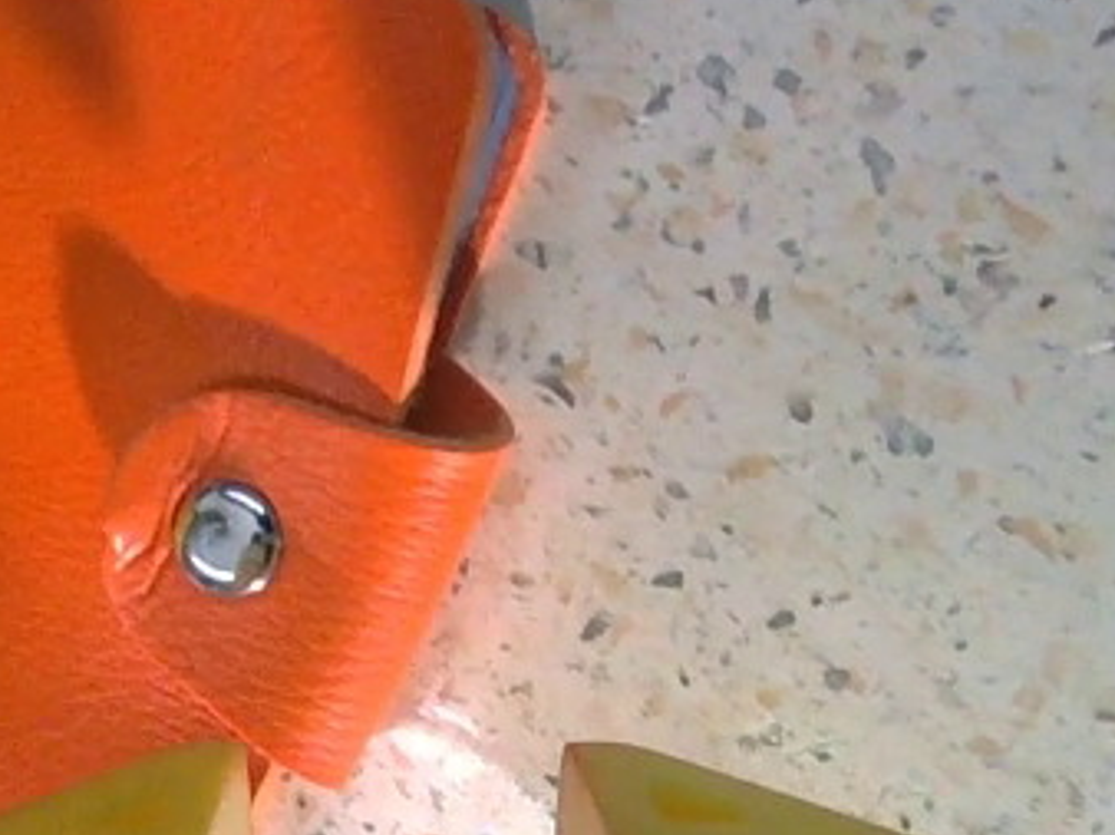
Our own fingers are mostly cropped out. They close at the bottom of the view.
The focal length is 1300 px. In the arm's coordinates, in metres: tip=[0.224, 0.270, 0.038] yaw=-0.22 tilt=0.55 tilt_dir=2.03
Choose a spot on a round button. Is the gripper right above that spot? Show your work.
Round button: pixel (225, 536)
Where the gripper would land: (514, 691)
Gap right in the image ≈ -0.019 m
Gap up in the image ≈ 0.017 m
Image right, in the arm's axes = (cos(yaw), sin(yaw)) = (cos(-0.22), sin(-0.22)) = (0.976, -0.218)
Image up, in the arm's axes = (-sin(yaw), cos(yaw)) = (0.218, 0.976)
Move = gap right × image right + gap up × image up = -0.019 × (0.976, -0.218) + 0.017 × (0.218, 0.976) = (-0.015, 0.021) m
New position = tip + move = (0.224, 0.270) + (-0.015, 0.021) = (0.209, 0.291) m
Distance to move = √((-0.015)² + 0.021²) = 0.026 m
Lined up (within 0.02 m)? 0.026 ≥ 0.02, so no
